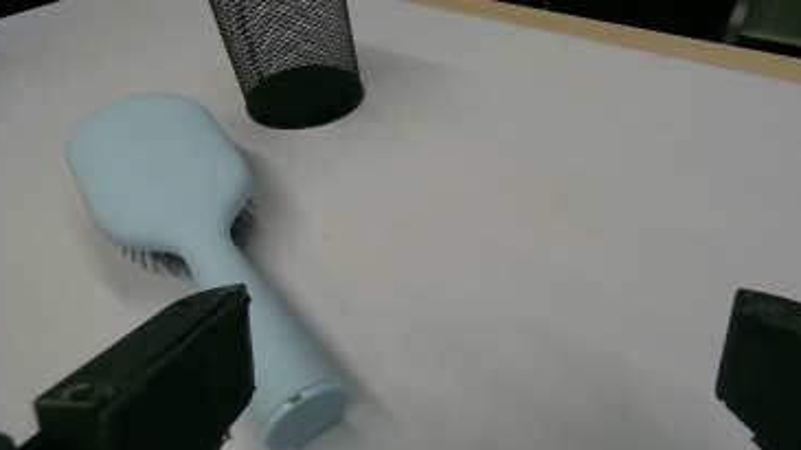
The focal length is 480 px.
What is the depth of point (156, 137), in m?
0.232
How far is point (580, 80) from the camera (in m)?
0.337
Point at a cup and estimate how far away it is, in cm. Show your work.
Pixel: (292, 58)
Opposite edges: (232, 69), (353, 47)
Size in the image = √((353 - 232)² + (69 - 47)²) = 123 px
Physical size ≈ 7.8 cm
Distance from the camera = focal length × physical size / size in the image = 480 × 7.8 / 123 = 30.4 cm
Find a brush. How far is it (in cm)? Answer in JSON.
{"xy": [185, 216], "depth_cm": 20.8}
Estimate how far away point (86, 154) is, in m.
0.230
